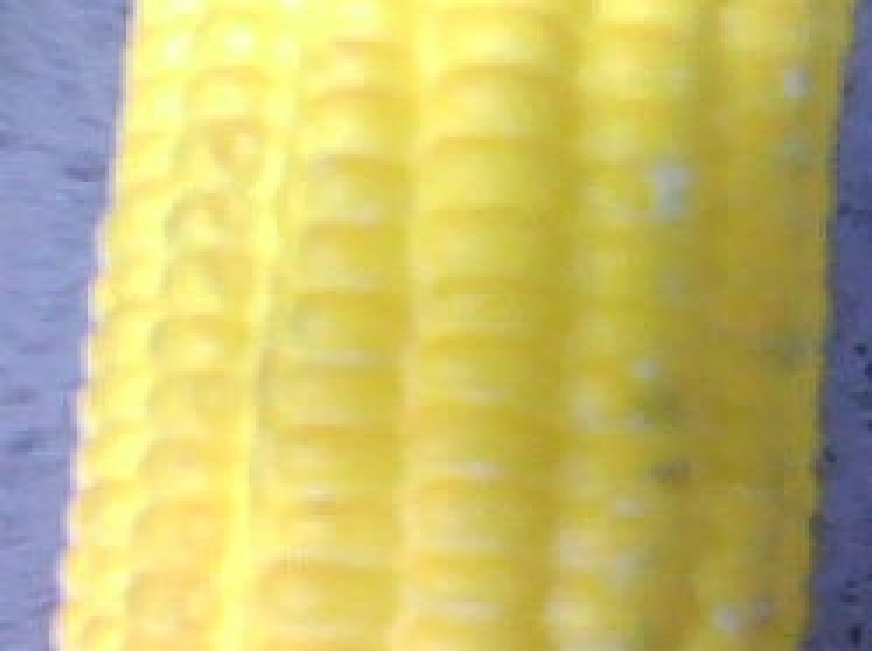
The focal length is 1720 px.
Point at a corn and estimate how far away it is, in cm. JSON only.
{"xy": [443, 523], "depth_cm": 8.7}
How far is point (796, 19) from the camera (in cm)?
9.6
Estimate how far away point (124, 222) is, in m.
0.100
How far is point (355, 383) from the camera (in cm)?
8.9
